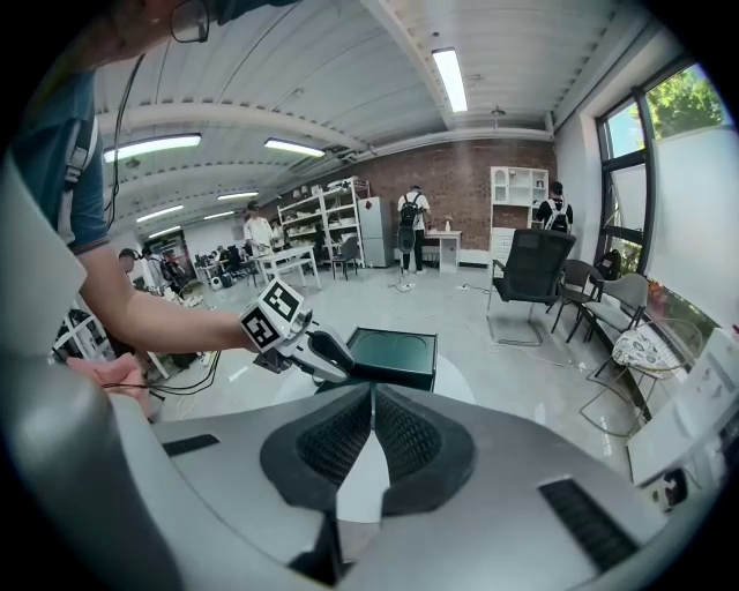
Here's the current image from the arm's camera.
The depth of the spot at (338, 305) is 9.4 feet.
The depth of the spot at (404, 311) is 7.9 feet.
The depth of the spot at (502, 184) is 8.7 feet.
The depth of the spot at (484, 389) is 3.6 feet.
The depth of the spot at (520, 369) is 3.8 feet.
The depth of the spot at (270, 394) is 4.5 feet.
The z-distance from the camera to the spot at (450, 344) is 5.4 feet.
